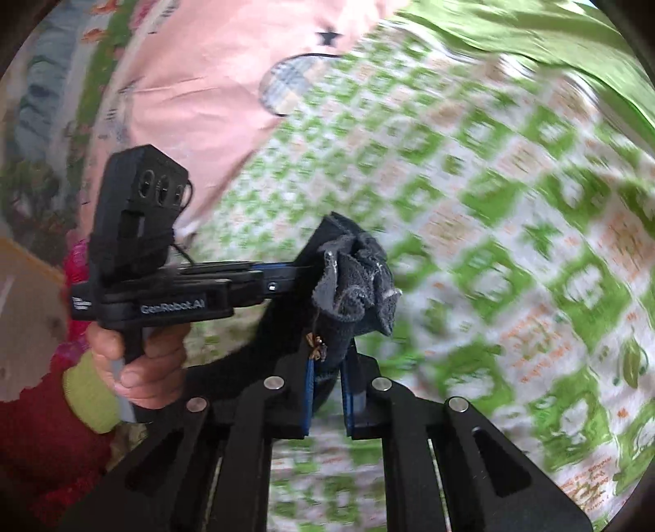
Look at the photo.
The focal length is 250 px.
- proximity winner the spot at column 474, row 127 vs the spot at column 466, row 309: The spot at column 466, row 309.
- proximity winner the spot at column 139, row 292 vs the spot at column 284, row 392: The spot at column 284, row 392.
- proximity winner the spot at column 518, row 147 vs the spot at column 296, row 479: The spot at column 518, row 147.
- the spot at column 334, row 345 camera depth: 9.9 cm.
